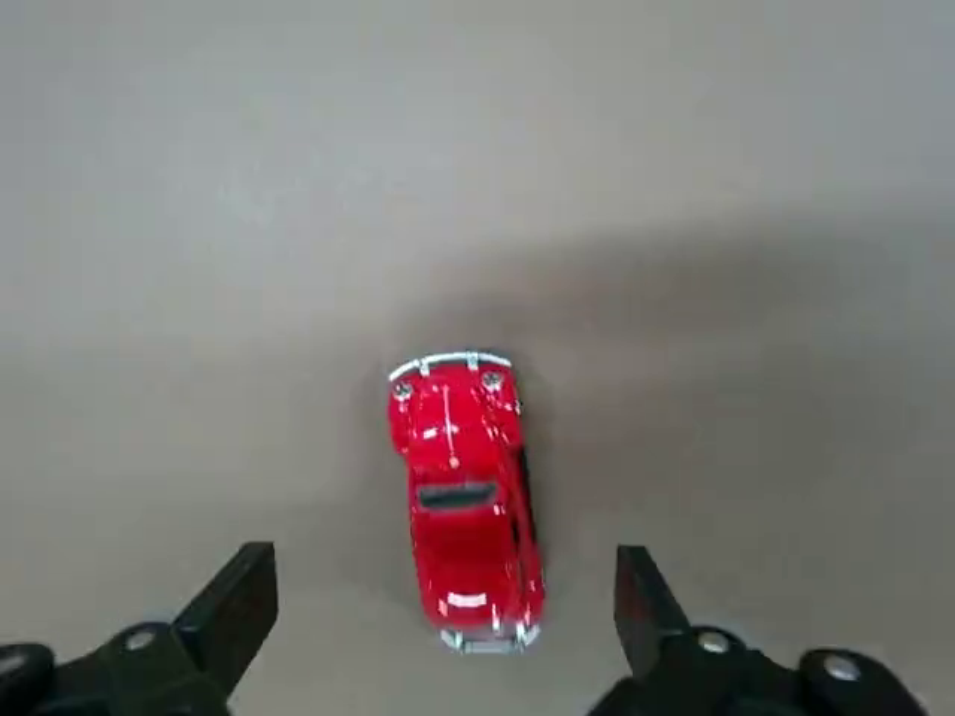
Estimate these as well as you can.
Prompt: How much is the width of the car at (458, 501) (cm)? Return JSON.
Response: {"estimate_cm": 4.2}

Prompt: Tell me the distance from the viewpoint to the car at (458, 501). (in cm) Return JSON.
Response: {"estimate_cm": 18.6}

